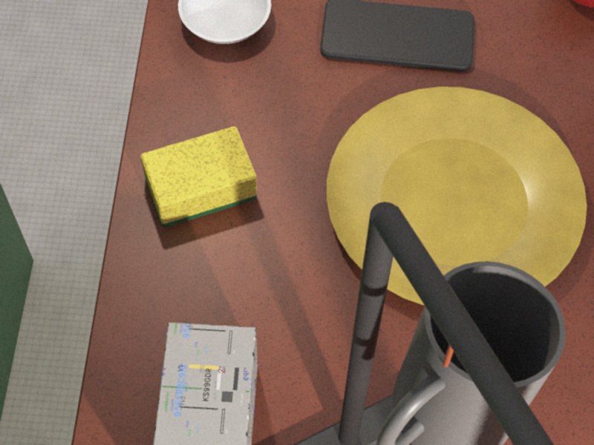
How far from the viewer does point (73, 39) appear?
2.200 meters

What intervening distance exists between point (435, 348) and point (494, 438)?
9.0 centimetres

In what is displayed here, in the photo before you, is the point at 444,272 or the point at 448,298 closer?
the point at 448,298

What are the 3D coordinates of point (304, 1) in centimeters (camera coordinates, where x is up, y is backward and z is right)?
(21.9, -110.8, 0.7)

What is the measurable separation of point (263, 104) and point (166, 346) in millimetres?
296

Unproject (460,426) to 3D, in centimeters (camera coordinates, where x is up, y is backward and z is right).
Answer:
(-11.3, -62.1, 9.1)

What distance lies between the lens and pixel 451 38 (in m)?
1.078

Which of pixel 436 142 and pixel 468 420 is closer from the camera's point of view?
pixel 468 420

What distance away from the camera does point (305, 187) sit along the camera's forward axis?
100.5cm

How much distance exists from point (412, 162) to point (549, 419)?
0.261 m

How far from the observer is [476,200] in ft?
3.267

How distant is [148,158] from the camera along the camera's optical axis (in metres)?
0.972

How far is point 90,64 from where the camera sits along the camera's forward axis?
7.125ft

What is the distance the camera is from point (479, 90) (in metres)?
1.059

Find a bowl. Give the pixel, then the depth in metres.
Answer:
[224,18], 1.091 metres

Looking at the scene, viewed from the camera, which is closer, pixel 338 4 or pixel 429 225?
pixel 429 225

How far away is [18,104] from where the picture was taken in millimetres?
2124

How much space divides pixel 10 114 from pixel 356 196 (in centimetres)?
128.4

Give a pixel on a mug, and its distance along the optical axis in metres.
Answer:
[511, 335], 0.659 metres
